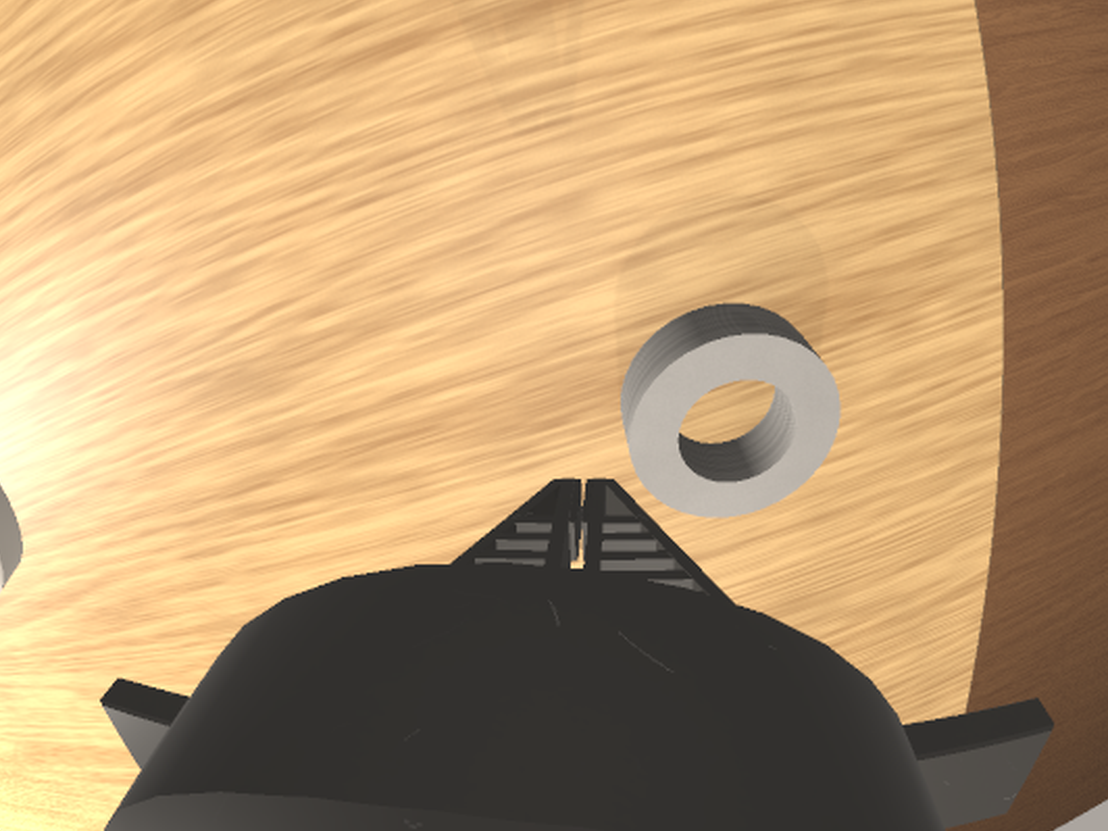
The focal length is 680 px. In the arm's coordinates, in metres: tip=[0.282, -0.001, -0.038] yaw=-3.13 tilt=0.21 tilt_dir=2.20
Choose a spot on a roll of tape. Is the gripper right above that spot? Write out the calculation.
Roll of tape: at (750, 457)
Where the gripper would land: (572, 389)
Error right in the picture ≈ 0.049 m
Error up in the picture ≈ -0.021 m
Picture right, in the arm's axes = (cos(yaw), sin(yaw)) = (cos(-3.13), sin(-3.13)) = (-1.000, -0.012)
Picture up, in the arm's axes = (-sin(yaw), cos(yaw)) = (0.012, -1.000)
Move = error right · picture right + error up · picture up = 0.049 · (-1.000, -0.012) + (-0.021) · (0.012, -1.000) = (-0.049, 0.020) m
Target = tip + move = (0.282, -0.001) + (-0.049, 0.020) = (0.233, 0.019) m
Distance to move = √((-0.049)² + 0.020²) = 0.053 m
Lined up (within 0.02 m)? 0.053 ≥ 0.02, so no
